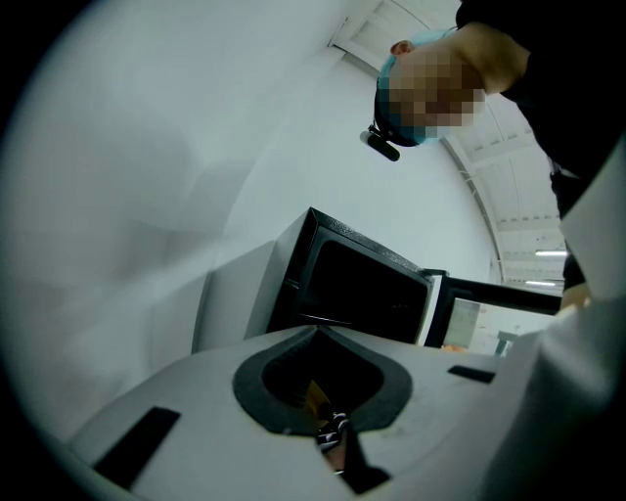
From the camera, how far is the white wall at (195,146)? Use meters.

0.350 meters.

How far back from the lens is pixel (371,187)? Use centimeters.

69.6 centimeters.

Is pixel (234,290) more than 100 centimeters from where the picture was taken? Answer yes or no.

No.

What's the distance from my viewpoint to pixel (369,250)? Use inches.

10.4 inches.

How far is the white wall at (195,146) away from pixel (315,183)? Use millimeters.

470 millimeters.

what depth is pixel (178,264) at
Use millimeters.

356 millimeters.

